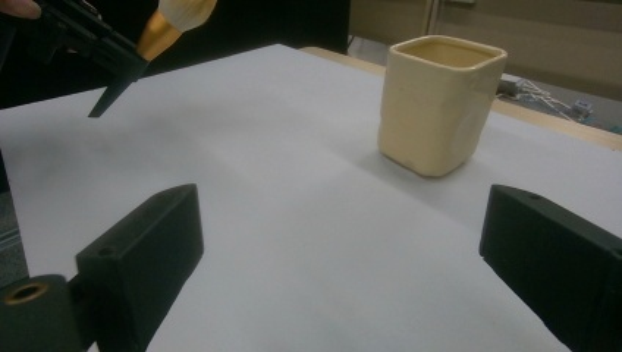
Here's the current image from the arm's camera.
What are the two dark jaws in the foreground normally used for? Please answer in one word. Gripping
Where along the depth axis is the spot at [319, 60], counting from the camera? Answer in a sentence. From where the picture was taken, the spot at [319, 60] is about 595 mm away.
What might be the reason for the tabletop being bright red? The tabletop is white, not bright red.
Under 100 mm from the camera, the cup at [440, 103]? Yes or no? no
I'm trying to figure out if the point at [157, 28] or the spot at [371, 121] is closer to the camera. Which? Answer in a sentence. Depth-wise, of the point at [157, 28] and the spot at [371, 121], the nearer is the point at [157, 28].
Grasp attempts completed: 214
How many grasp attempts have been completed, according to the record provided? 214 grasp attempts
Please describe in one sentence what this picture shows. A cream-coloured cup stands on a white tabletop, with dark gripper jaws in the foreground and another dark tool near an orange and pale object at the upper left.
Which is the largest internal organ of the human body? The liver
